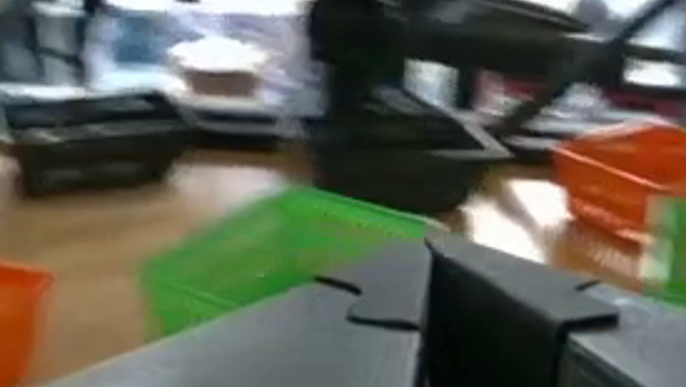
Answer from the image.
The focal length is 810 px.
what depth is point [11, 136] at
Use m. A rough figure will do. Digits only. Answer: 0.68
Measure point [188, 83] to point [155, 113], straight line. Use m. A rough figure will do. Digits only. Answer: 0.10
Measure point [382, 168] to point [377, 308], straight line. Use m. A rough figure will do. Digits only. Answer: 0.57
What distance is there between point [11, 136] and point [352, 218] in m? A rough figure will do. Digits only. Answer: 0.33
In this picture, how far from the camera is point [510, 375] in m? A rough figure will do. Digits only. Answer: 0.07
